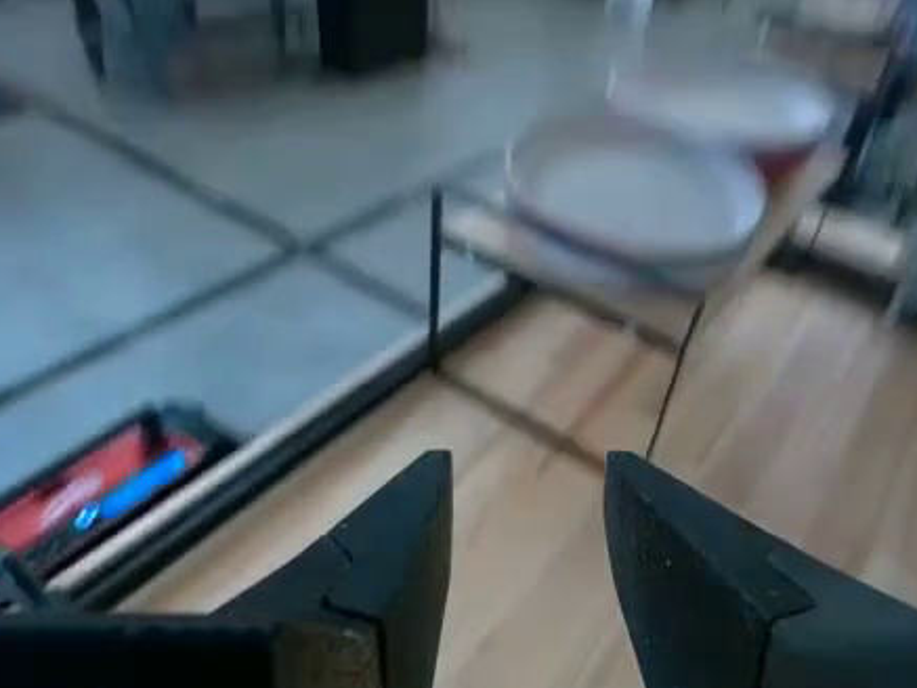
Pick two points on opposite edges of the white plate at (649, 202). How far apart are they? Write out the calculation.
Physical span ≈ 18.0 cm
Edges: (508, 195), (764, 202)
Span in pixels = √((764 − 508)² + (202 − 195)²) = 256 px
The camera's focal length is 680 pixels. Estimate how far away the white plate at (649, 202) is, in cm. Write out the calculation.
Distance = focal length × physical span ÷ span in pixels = 680 × 18.0 ÷ 256 = 47.8 cm
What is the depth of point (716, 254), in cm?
43.6
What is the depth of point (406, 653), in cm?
6.9
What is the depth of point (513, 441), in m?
0.542
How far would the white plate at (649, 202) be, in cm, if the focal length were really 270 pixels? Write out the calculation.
Distance = focal length × physical span ÷ span in pixels = 270 × 18.0 ÷ 256 = 19.0 cm
